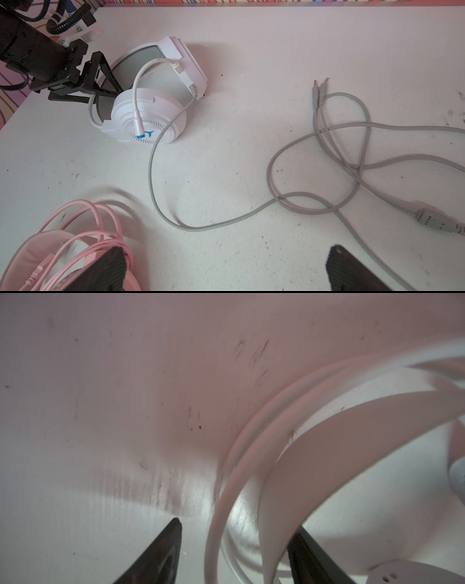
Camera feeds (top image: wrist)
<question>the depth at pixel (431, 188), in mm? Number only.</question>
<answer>230</answer>
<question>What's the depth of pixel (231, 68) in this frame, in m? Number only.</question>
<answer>0.370</answer>
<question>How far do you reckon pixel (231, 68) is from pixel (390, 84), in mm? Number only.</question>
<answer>234</answer>
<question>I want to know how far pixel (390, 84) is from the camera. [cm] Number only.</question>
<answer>28.6</answer>
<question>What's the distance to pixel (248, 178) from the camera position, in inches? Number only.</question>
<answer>11.1</answer>
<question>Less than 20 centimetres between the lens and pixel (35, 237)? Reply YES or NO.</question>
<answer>NO</answer>
